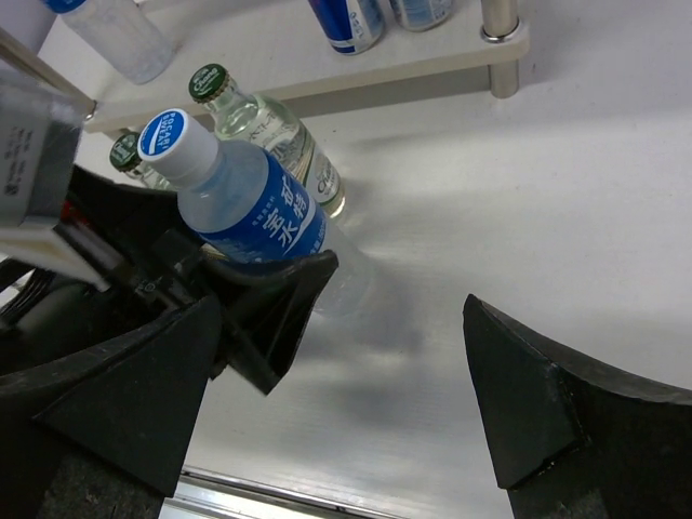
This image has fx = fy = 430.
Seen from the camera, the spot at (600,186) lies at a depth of 32 cm.
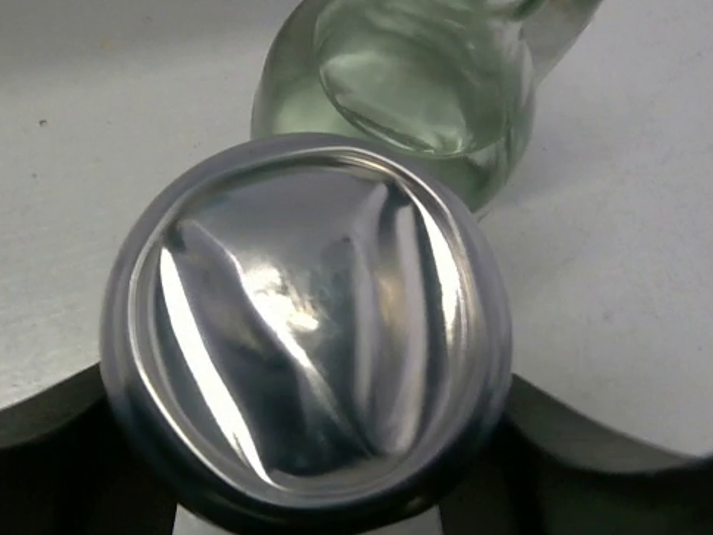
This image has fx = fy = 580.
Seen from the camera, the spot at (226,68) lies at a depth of 25 cm.
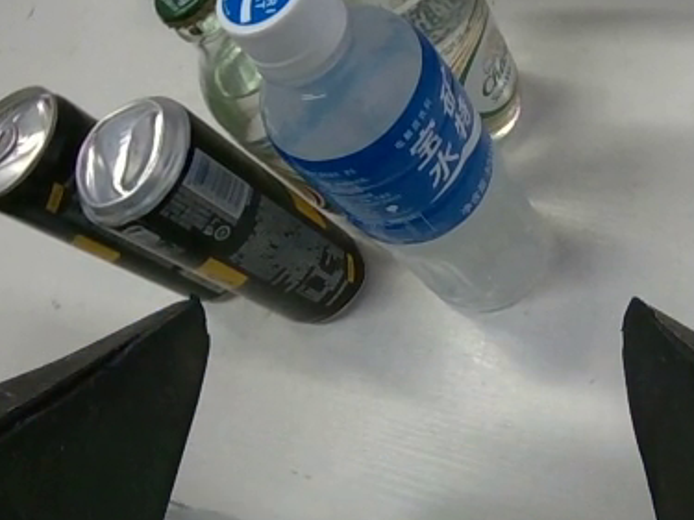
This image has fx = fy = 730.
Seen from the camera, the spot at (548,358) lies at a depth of 33 cm.
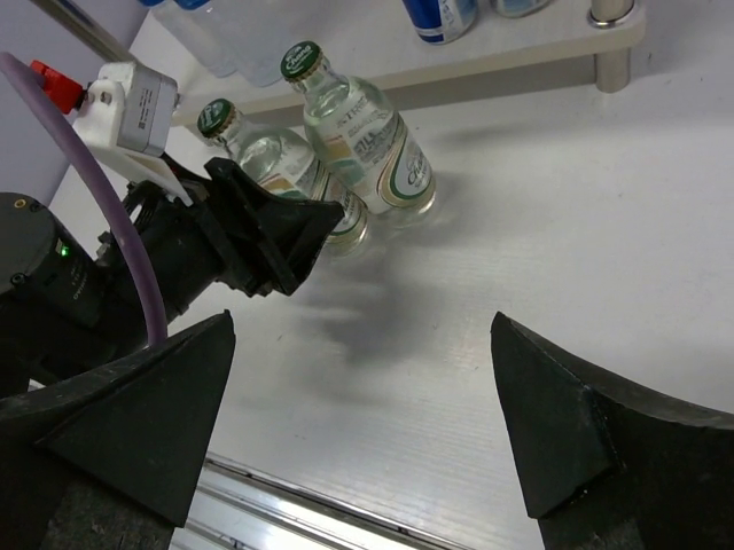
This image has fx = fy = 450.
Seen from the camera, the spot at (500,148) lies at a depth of 38 cm.
